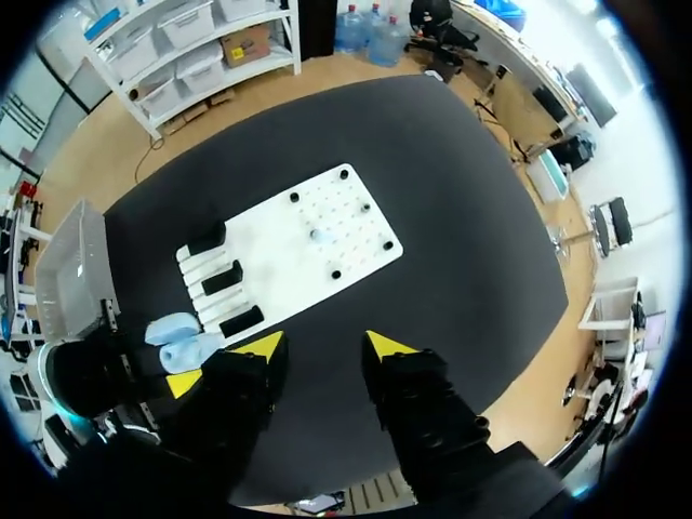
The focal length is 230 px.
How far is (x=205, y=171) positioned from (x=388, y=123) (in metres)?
0.327

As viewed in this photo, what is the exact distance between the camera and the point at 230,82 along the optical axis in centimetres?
109.3

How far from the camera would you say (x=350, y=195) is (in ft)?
1.045

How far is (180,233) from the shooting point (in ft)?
0.986

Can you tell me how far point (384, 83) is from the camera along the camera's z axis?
380mm

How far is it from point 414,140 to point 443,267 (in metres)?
0.227

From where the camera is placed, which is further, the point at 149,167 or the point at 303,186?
the point at 149,167

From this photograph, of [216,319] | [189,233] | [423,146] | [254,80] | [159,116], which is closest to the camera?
[216,319]

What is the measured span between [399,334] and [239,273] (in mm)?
224

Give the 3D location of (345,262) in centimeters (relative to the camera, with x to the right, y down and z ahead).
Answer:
(1.7, 1.3, 30.0)

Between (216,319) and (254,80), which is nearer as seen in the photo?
(216,319)

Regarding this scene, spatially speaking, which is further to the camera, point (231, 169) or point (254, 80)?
point (254, 80)

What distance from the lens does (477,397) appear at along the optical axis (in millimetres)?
273

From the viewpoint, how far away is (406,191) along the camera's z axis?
1.084 ft

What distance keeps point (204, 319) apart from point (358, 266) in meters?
0.225

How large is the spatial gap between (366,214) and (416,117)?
24.4cm

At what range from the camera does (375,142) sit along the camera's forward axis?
13.58 inches

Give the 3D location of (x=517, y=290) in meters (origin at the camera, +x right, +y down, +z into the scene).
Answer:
(0.337, 0.069, 0.313)

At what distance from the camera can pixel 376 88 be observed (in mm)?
375

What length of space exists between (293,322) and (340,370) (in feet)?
0.296

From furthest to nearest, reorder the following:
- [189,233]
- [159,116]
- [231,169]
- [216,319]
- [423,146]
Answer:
[159,116] > [423,146] > [231,169] > [189,233] > [216,319]

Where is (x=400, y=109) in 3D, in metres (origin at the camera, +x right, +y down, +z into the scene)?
(0.131, -0.276, 0.366)

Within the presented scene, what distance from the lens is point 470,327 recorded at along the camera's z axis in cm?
29.6
